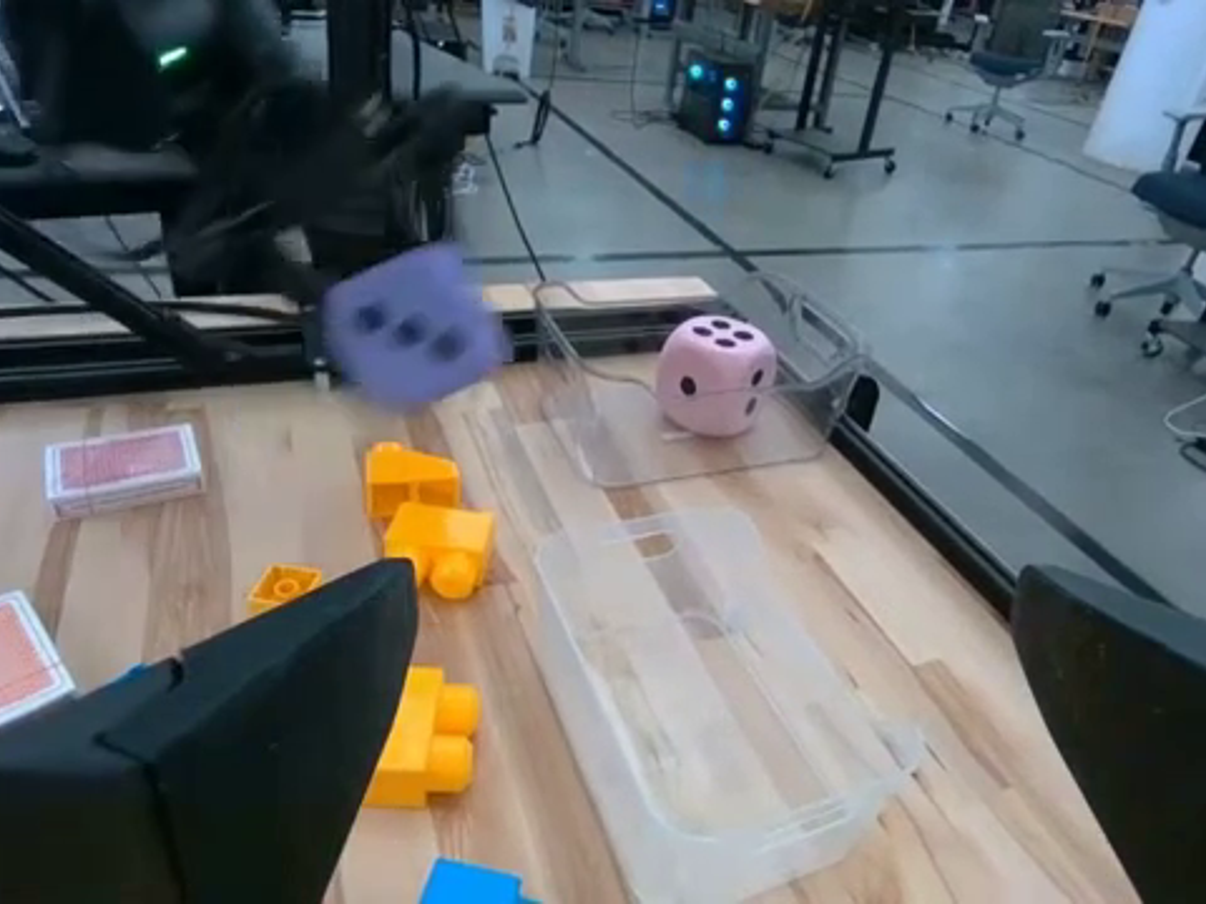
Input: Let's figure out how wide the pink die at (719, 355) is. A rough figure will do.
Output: 9 cm.
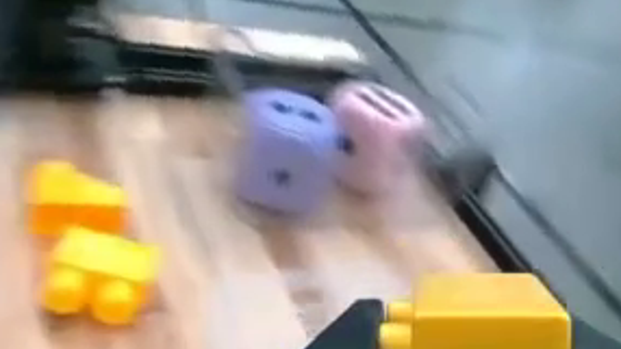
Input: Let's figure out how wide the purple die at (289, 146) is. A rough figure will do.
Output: 8 cm.
